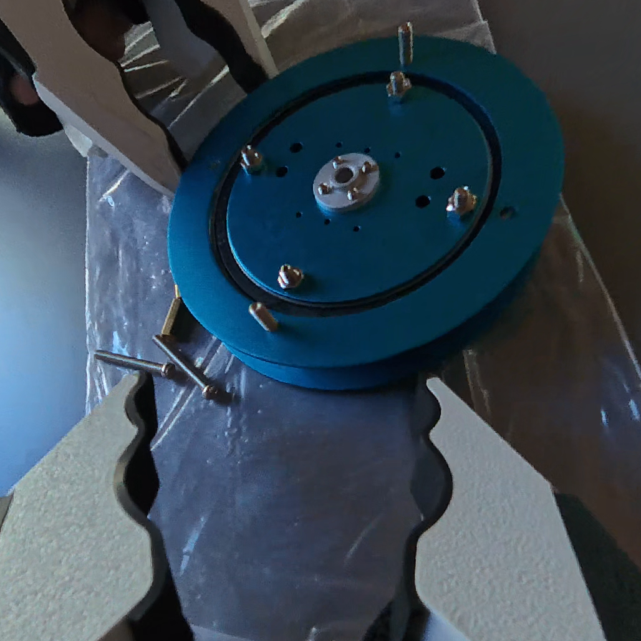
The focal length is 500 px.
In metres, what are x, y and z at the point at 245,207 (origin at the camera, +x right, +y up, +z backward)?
(-0.026, 0.033, -0.173)

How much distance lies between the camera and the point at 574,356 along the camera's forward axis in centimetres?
14.7

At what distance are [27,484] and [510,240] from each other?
0.421 feet

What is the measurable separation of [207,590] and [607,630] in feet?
0.367

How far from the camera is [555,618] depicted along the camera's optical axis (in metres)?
0.063

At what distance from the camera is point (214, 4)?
204 mm

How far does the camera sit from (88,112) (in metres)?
0.184

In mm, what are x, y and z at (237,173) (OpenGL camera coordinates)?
(-30, 46, -184)

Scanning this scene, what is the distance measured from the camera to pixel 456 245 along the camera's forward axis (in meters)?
0.146

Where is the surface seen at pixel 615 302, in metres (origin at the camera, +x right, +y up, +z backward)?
(0.083, 0.002, -0.153)

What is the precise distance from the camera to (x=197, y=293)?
0.161 metres

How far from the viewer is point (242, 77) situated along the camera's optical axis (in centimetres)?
21.3

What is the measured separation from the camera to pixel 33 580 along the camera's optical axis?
0.065 m

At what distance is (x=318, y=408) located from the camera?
0.159 m
